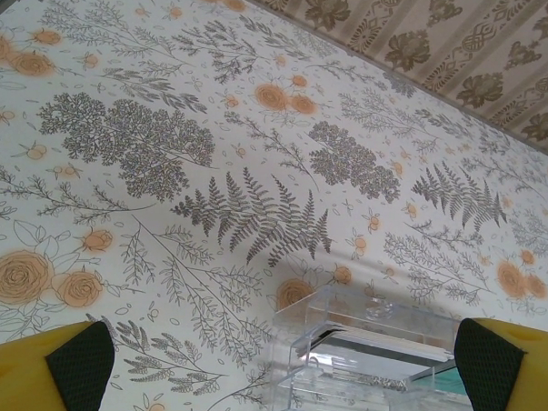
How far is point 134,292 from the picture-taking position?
0.898 feet

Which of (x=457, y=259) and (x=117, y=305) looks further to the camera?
(x=457, y=259)

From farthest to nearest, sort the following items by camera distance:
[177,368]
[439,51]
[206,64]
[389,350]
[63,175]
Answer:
1. [439,51]
2. [206,64]
3. [63,175]
4. [177,368]
5. [389,350]

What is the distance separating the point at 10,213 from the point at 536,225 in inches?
24.23

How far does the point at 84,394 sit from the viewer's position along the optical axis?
0.083 metres

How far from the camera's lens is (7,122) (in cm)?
29.7

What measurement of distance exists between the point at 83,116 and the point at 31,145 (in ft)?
0.167

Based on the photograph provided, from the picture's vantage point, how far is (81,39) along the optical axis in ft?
1.186

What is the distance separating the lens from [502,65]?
526mm

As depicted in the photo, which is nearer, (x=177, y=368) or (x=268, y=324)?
(x=177, y=368)

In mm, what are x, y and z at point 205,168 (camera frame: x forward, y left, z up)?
(346, 66, 36)

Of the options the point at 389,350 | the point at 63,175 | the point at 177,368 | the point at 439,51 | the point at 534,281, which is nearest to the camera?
the point at 389,350

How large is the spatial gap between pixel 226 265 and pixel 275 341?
76 mm

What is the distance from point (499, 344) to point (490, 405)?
0.053ft

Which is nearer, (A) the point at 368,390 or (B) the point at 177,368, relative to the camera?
(B) the point at 177,368

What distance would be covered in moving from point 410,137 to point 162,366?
40.7cm

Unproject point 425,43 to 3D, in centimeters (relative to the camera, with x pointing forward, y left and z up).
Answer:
(52.4, -22.7, 24.2)

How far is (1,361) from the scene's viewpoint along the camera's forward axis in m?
0.072

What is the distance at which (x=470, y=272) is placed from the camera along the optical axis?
0.408 m

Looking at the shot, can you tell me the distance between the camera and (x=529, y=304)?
42.0cm

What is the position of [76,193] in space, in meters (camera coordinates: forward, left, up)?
(0.292, 0.163, 0.010)

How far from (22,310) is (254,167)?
22.7 centimetres

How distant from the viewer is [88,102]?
1.092ft
